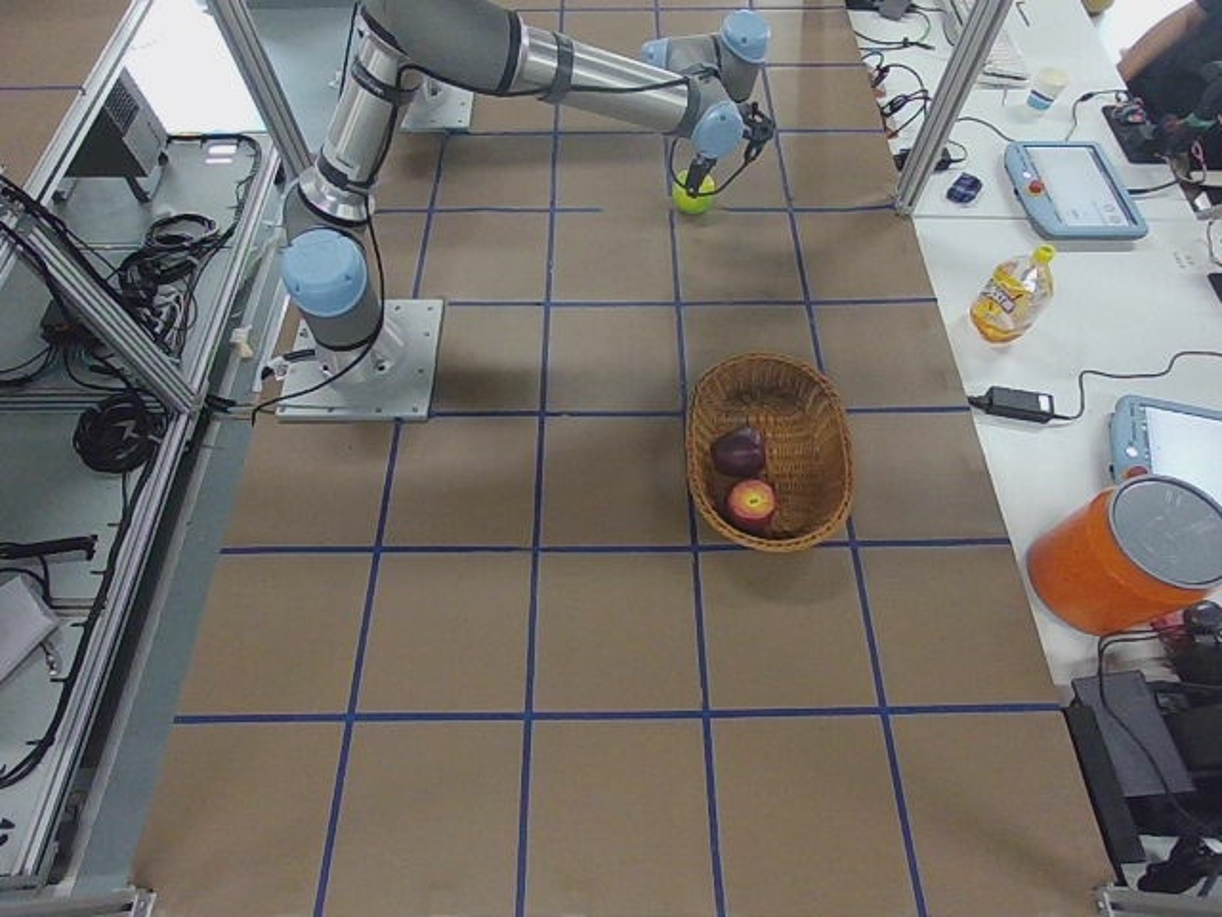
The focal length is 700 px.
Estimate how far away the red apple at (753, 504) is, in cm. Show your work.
Edges: (728, 504), (778, 504)
Actual size ≈ 7.1 cm
Apparent size = 778 − 728 = 50 px
Distance = focal length × actual size ÷ apparent size = 700 × 7.1 ÷ 50 = 99.4 cm
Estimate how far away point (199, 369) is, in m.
2.027
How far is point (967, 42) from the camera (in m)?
1.137
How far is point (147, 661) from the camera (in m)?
1.782
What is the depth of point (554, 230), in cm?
139.3
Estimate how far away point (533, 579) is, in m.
1.038
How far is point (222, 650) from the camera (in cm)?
98.7
